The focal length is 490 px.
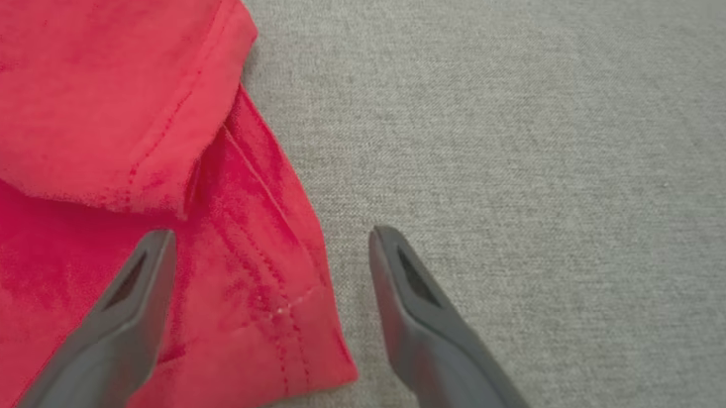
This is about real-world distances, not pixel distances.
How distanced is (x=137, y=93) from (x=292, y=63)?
7.1cm

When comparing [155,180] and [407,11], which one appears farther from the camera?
[407,11]

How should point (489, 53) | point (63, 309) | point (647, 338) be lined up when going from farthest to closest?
point (489, 53)
point (647, 338)
point (63, 309)

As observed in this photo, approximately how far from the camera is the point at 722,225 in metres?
0.159

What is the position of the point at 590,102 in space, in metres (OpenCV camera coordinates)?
(0.082, -0.037, 0.190)

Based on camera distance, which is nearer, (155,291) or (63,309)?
(155,291)

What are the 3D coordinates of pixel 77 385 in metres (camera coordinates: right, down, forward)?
(-0.042, 0.027, 0.064)

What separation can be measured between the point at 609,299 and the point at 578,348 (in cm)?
1.8

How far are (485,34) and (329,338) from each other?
0.152m

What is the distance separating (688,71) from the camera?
0.701ft

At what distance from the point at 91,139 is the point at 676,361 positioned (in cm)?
15.6

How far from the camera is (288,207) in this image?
0.132m

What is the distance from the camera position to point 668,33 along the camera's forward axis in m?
0.234

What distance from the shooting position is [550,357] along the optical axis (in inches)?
4.97

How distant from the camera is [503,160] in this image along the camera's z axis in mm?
164

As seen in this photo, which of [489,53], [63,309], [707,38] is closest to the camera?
[63,309]

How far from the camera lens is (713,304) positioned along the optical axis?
140 millimetres

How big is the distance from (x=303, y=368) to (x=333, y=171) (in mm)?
64

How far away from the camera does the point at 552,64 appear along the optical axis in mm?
202

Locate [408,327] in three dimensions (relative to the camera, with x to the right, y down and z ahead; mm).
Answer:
(8, 22, 86)

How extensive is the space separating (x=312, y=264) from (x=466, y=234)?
49 mm

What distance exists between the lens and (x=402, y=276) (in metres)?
0.097

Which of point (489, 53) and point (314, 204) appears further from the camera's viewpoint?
point (489, 53)
